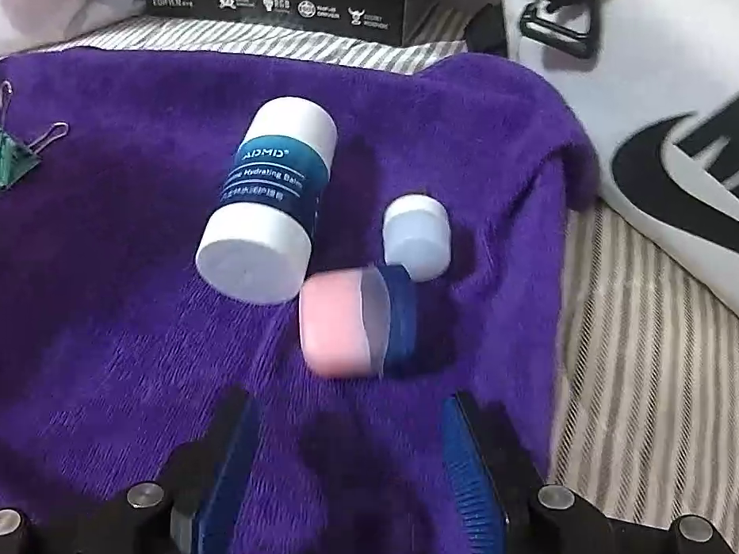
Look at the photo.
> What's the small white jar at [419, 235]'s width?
Approximately 2.3 cm.
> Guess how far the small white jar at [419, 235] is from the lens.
I'd say 15.8 cm.
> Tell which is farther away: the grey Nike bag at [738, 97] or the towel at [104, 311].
The towel, by depth.
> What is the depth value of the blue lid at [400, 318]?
I'd say 14.3 cm.
